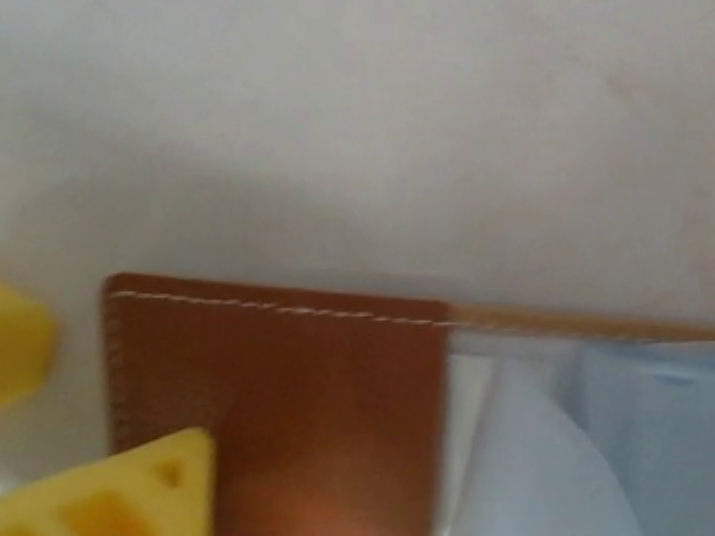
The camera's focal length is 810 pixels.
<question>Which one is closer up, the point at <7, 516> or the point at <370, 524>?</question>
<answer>the point at <7, 516></answer>
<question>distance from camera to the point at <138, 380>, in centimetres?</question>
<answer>13.7 centimetres</answer>
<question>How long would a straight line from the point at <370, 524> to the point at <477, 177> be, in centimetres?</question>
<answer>5.5 centimetres</answer>
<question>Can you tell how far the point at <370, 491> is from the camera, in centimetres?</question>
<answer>12.2 centimetres</answer>
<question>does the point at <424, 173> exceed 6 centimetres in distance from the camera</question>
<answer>yes</answer>
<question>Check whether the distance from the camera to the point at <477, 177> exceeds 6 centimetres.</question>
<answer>yes</answer>
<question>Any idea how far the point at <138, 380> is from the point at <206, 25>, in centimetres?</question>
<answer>5.7 centimetres</answer>
